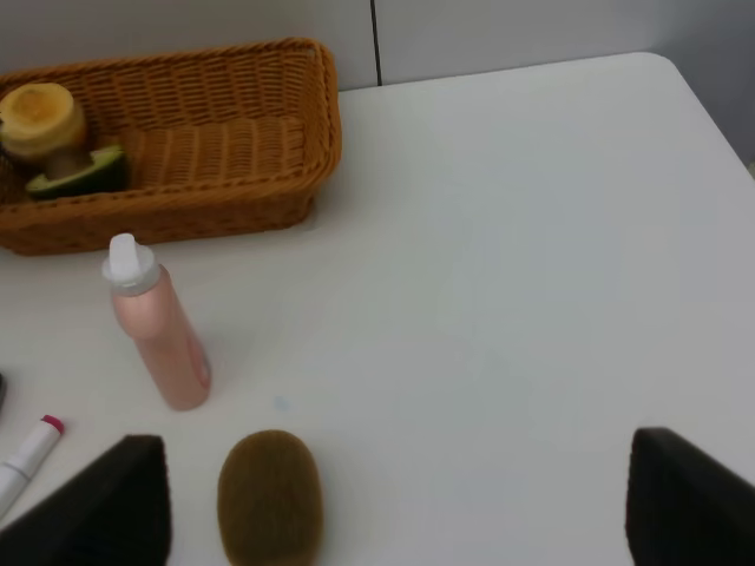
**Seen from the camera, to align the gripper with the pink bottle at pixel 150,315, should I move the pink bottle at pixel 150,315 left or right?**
Right.

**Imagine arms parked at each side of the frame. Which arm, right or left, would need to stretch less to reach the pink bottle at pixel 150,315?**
Left.

